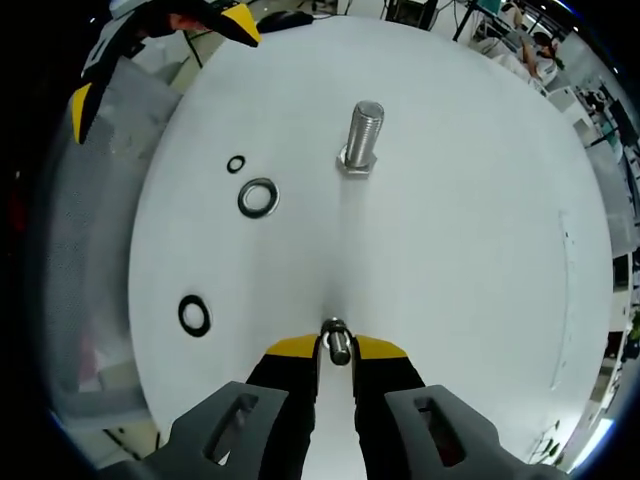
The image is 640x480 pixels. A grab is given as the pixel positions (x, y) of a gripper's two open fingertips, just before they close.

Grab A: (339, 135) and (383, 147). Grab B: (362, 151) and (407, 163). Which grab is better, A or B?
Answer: A

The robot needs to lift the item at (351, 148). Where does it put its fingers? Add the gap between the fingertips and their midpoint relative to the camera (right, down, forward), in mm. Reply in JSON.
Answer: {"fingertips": [[332, 133], [389, 148]], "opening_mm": 41, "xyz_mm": [24, -73, 135]}

